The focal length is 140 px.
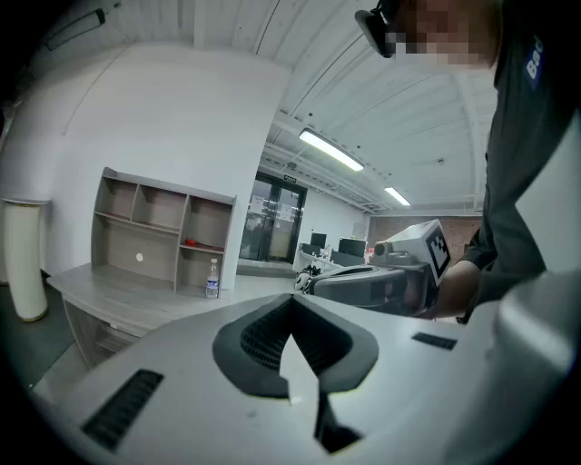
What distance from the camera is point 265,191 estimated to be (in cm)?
369.1

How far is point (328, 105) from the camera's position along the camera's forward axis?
4.699 ft

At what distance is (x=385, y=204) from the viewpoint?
4.310 m

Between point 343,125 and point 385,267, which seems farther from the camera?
point 343,125

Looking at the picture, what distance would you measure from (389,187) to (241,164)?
10.622ft

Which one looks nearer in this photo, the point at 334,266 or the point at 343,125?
the point at 343,125

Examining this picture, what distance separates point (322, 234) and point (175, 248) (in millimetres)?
3261

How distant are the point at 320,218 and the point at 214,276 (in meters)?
4.081

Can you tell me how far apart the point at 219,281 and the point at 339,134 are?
2621mm

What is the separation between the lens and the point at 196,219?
71.1 centimetres

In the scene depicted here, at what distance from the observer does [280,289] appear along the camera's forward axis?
2864mm

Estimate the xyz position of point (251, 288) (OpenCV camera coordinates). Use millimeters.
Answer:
(-797, 1152, 2546)

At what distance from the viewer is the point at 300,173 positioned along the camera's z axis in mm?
3701

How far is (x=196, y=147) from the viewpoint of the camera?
681mm

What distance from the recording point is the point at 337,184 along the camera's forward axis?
3965 millimetres

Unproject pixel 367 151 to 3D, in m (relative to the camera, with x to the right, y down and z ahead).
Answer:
(1.446, -1.531, 2.205)

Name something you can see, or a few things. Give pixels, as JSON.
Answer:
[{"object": "cubby shelf", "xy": [155, 227]}, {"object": "clear water bottle", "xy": [211, 277]}]

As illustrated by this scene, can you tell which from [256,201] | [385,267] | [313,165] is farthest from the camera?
[256,201]
